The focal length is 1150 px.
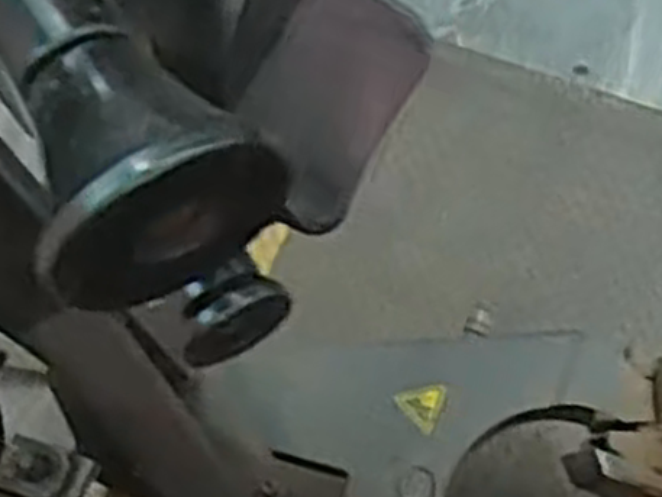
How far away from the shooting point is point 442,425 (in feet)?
3.85

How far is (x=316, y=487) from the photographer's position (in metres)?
1.16

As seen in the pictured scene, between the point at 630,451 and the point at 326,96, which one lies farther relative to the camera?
the point at 630,451

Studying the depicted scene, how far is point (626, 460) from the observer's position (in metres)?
1.15

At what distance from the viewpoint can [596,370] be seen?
116.5 cm

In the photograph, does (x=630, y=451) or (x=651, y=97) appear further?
(x=651, y=97)

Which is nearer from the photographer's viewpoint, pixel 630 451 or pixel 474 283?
pixel 630 451

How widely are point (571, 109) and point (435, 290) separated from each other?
0.36m

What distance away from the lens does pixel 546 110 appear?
5.431 ft

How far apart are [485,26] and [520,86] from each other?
0.636ft

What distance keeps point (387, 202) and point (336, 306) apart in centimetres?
15.6

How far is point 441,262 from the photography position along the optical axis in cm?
154.7

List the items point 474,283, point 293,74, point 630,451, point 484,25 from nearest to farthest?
point 293,74 → point 630,451 → point 474,283 → point 484,25

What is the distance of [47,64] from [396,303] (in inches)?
47.37

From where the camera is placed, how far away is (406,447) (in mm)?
1174

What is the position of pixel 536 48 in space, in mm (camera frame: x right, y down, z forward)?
(339, -329, 1878)

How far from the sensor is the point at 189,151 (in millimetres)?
308

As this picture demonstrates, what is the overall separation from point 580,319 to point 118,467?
0.73m

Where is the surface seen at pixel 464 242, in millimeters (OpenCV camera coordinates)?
(182, -8, 1552)

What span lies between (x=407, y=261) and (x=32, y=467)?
78.8 cm

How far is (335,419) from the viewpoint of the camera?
1178 millimetres

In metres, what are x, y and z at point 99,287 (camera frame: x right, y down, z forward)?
(-0.069, 0.012, 0.351)

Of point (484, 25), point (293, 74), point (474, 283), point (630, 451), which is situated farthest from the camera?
point (484, 25)
